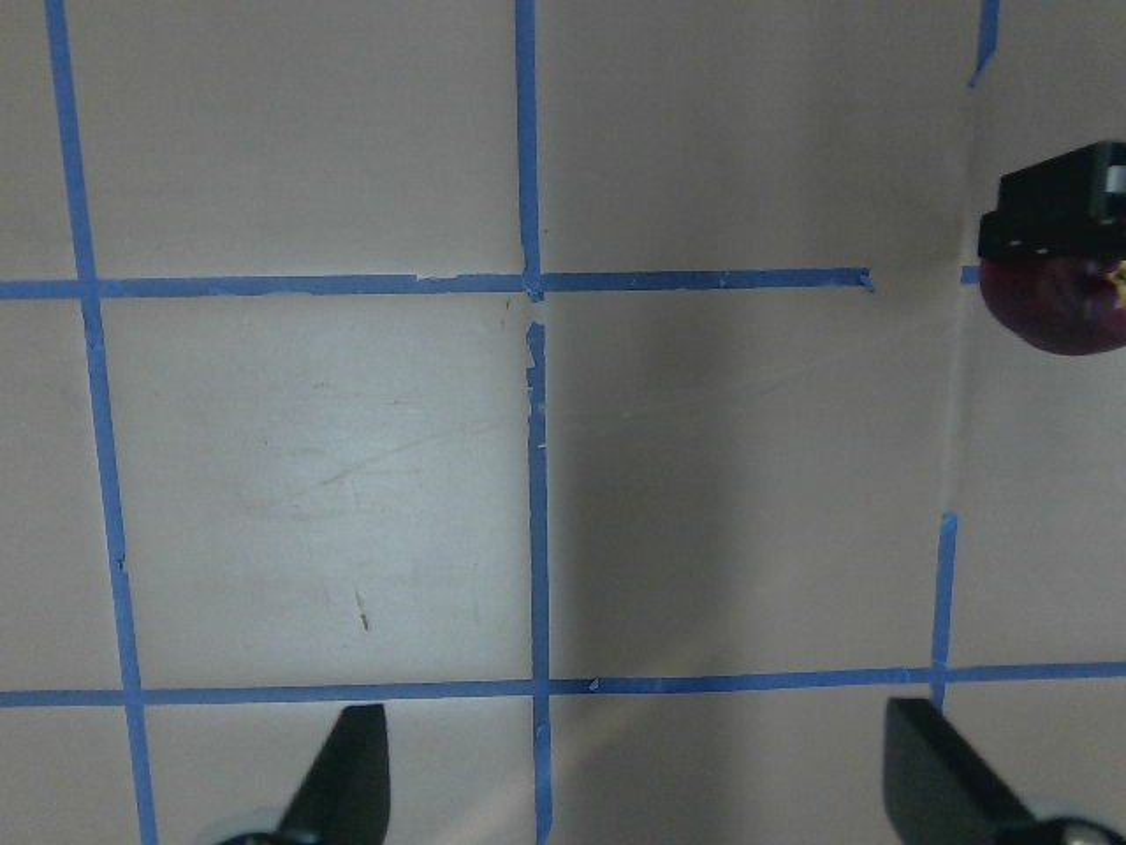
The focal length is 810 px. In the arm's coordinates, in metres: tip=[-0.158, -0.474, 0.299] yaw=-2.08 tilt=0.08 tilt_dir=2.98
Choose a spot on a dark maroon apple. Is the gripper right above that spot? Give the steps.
Dark maroon apple: at (1065, 303)
Spot straight below the gripper: (575, 433)
Gap right in the image ≈ 0.206 m
Gap up in the image ≈ 0.072 m
Image right, in the arm's axes = (cos(yaw), sin(yaw)) = (cos(-2.08), sin(-2.08)) = (-0.487, -0.873)
Image up, in the arm's axes = (-sin(yaw), cos(yaw)) = (0.873, -0.487)
Move = gap right × image right + gap up × image up = 0.206 × (-0.487, -0.873) + 0.072 × (0.873, -0.487) = (-0.037, -0.215) m
Goal = tip + move = (-0.158, -0.474) + (-0.037, -0.215) = (-0.195, -0.689) m
Distance to move = √((-0.037)² + (-0.215)²) = 0.218 m
Lined up (within 0.02 m)? 0.218 ≥ 0.02, so no
